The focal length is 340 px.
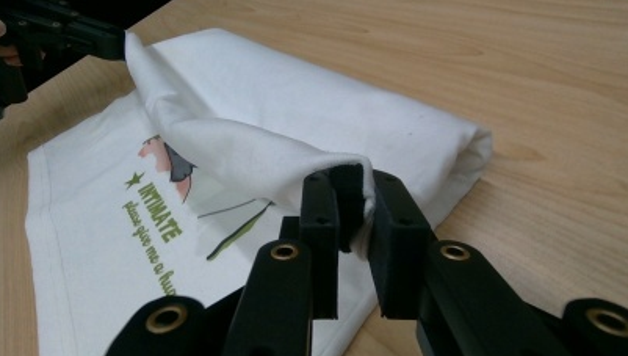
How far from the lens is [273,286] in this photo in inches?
2.37

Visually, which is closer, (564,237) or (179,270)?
(564,237)

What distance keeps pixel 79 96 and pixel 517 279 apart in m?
0.479

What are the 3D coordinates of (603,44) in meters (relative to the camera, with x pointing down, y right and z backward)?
(-0.074, 0.161, -0.186)

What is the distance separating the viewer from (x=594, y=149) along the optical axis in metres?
0.150

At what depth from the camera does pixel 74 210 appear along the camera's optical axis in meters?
0.253

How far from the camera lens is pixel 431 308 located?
0.070 metres

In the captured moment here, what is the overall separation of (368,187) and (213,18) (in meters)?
0.414

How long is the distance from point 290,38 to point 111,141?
185 millimetres

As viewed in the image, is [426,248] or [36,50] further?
[36,50]

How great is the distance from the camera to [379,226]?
3.30 inches

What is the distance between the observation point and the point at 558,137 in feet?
0.524

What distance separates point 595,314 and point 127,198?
0.834 feet

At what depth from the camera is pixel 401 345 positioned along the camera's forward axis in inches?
5.03

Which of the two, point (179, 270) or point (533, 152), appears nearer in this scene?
point (533, 152)

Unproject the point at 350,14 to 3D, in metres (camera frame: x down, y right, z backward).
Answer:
(-0.149, 0.033, -0.309)

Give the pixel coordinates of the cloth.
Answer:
[299, 98]

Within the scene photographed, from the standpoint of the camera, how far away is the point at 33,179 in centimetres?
31.0
